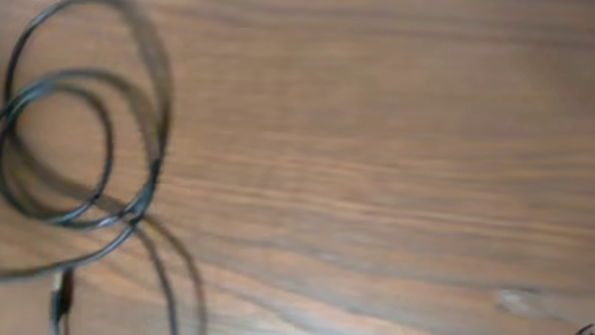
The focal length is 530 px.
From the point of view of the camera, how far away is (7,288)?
40.8 centimetres

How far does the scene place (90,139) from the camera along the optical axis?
0.404m

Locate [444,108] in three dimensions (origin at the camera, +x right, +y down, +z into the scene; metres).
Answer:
(0.089, -0.035, 0.323)

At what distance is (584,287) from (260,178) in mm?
203

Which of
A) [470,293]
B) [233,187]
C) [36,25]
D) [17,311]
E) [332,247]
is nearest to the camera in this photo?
[470,293]

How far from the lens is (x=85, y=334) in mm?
379

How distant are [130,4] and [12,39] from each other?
11.7cm

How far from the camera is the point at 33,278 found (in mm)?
401

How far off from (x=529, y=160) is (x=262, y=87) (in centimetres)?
17.5

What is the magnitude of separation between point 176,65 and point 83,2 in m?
0.106

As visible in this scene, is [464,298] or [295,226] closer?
[464,298]

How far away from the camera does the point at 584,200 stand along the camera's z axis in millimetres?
291

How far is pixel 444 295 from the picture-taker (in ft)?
1.002

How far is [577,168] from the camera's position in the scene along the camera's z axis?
0.295 meters

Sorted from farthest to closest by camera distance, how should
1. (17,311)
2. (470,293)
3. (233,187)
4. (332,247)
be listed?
1. (17,311)
2. (233,187)
3. (332,247)
4. (470,293)

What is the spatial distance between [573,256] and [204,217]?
22.9cm

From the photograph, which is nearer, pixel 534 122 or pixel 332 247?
pixel 534 122

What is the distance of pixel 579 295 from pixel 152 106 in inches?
11.96

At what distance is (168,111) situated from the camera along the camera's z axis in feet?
1.265

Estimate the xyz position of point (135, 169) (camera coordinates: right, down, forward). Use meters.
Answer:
(-0.119, 0.002, 0.387)

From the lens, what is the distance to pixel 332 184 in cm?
33.8

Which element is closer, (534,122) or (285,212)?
(534,122)

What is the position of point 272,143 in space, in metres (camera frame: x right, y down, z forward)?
(-0.017, -0.015, 0.356)
